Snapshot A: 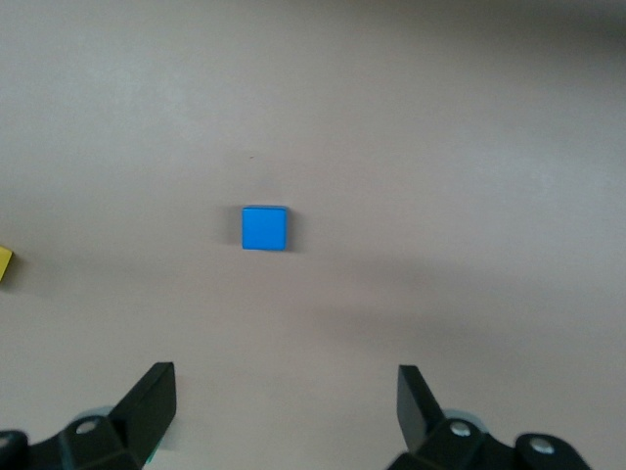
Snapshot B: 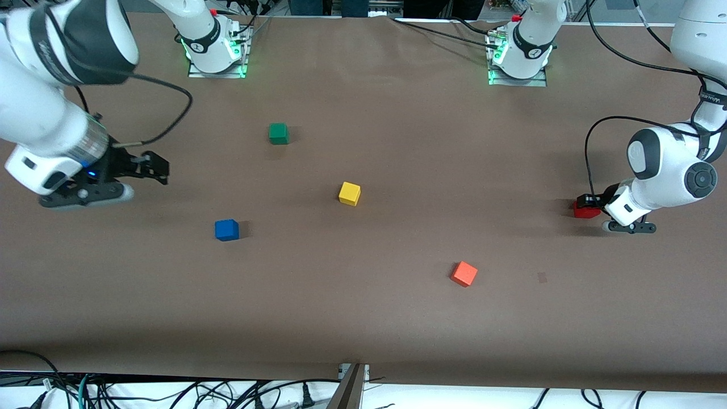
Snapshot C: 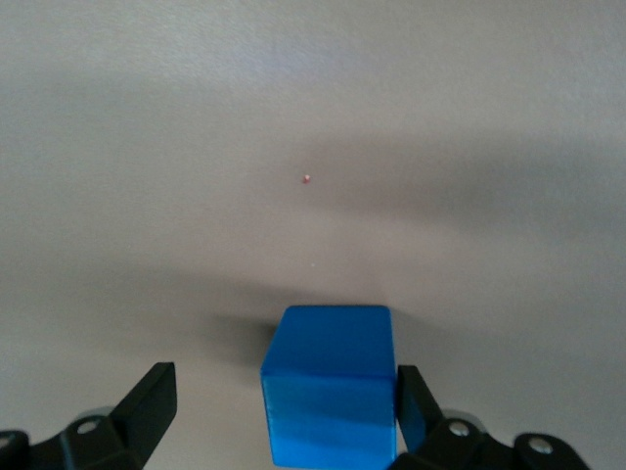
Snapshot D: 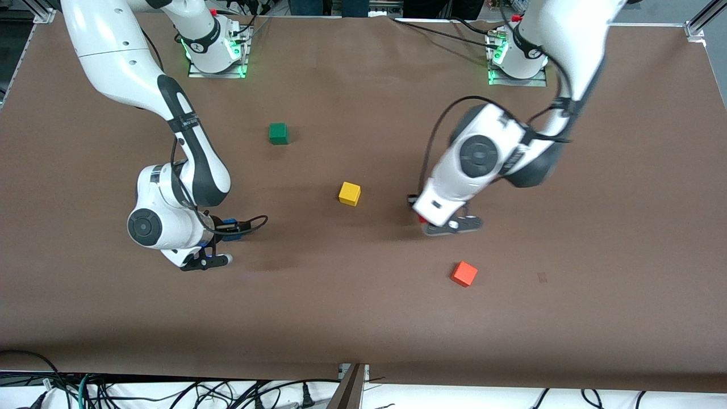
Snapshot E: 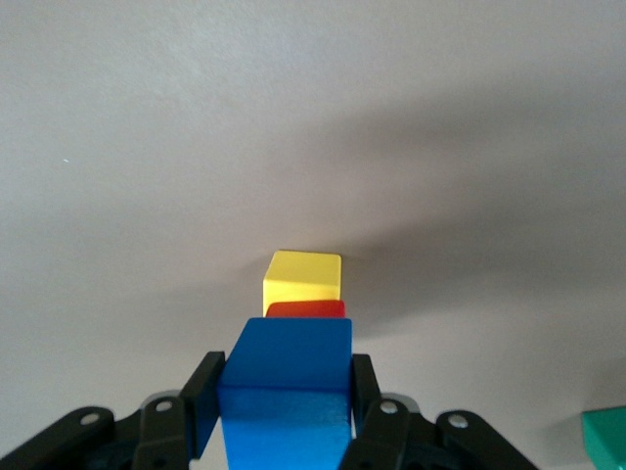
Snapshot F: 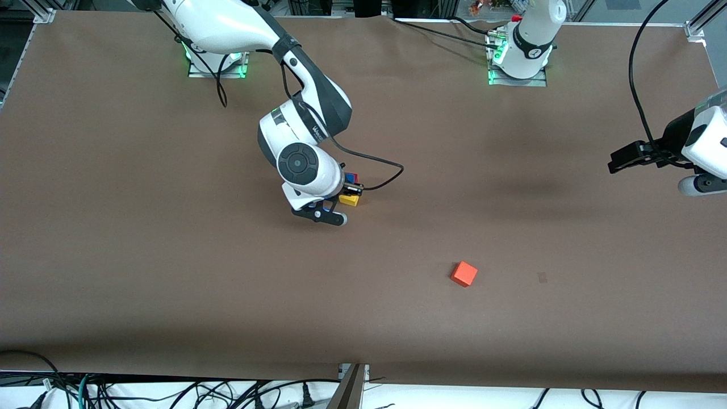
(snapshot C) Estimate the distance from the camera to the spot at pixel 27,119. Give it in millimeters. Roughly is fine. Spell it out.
one hundred sixty-nine millimetres

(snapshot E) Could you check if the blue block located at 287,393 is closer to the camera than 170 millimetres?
yes

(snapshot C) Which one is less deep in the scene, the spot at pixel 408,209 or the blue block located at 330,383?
the blue block located at 330,383

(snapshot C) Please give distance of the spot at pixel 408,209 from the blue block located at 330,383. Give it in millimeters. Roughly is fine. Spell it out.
seventy-seven millimetres

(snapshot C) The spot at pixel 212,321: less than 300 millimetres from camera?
yes

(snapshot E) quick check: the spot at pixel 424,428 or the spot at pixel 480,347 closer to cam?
the spot at pixel 424,428

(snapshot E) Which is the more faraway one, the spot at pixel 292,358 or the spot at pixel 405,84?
the spot at pixel 405,84

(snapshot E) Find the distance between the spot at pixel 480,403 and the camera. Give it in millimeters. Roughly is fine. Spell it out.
three hundred twenty-seven millimetres

